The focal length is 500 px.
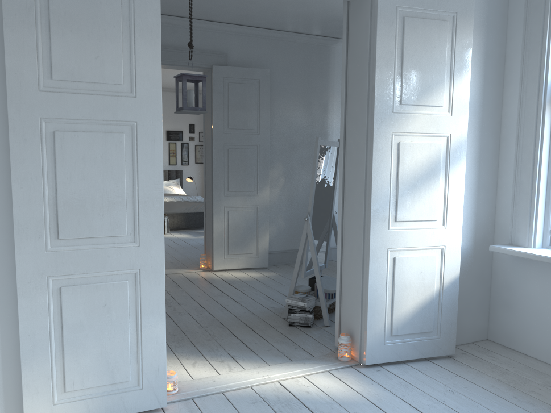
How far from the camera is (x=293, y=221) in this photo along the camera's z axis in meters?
6.36

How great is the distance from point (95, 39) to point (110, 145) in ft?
1.57

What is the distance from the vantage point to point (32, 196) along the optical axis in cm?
226

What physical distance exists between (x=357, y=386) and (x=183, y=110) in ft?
8.62

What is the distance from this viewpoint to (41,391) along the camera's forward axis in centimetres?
235

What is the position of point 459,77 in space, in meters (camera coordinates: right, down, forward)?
(1.15, -0.81, 3.17)

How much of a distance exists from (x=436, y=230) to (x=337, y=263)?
0.69 metres

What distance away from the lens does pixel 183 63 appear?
219 inches

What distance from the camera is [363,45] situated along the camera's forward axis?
311cm

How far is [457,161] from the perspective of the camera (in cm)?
322

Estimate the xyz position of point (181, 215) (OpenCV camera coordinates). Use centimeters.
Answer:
(-171, 17, 922)

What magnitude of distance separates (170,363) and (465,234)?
2188 millimetres

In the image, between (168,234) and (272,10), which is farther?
(168,234)

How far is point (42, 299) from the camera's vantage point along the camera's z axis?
7.60ft

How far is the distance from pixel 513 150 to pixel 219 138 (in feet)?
10.6

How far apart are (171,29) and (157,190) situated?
11.7 ft

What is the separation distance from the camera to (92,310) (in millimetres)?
2415

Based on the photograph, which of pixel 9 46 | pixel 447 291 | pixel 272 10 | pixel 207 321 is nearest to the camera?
pixel 9 46

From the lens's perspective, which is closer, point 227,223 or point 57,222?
point 57,222

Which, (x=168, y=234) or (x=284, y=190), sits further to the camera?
(x=168, y=234)

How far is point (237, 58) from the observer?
586 cm

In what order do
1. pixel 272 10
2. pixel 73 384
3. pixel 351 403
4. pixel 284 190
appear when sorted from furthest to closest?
pixel 284 190 > pixel 272 10 > pixel 351 403 > pixel 73 384

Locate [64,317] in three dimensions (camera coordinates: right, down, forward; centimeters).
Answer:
(-99, 52, 236)
